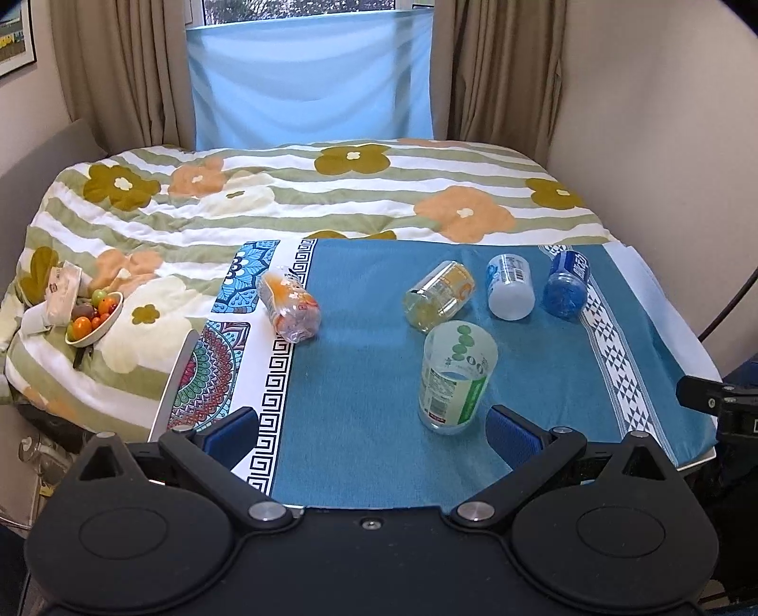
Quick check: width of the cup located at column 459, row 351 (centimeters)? Approx. 5.7 cm
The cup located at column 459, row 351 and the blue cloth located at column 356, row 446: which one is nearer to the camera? The cup
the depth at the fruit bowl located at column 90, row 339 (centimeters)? Approx. 64.9 cm
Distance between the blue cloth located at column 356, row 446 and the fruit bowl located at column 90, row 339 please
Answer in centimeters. Approx. 73.0 cm
